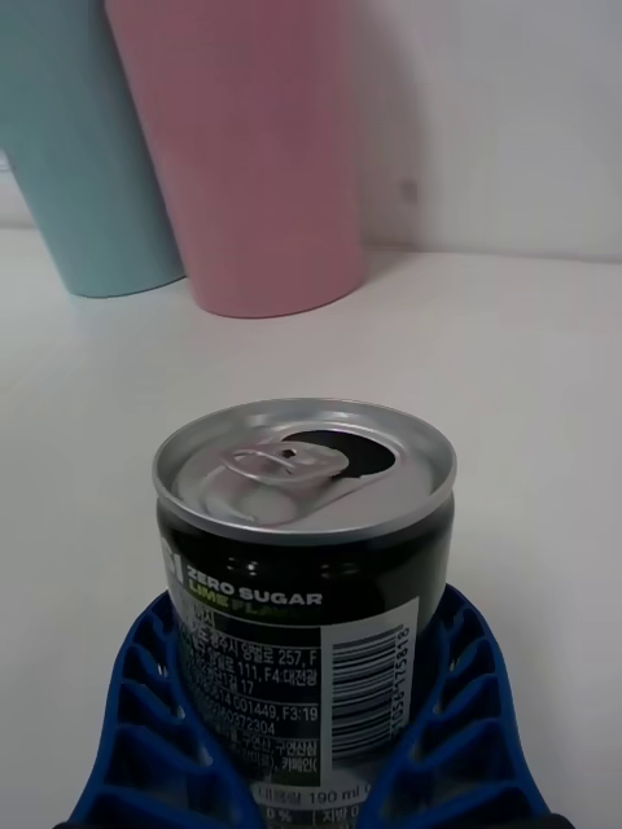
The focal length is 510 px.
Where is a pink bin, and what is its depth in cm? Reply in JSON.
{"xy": [246, 134], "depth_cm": 31.1}
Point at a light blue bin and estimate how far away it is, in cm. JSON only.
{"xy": [70, 127], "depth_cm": 37.5}
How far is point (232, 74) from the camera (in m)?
0.291
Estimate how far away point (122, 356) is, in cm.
36.4
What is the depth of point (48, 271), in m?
0.549
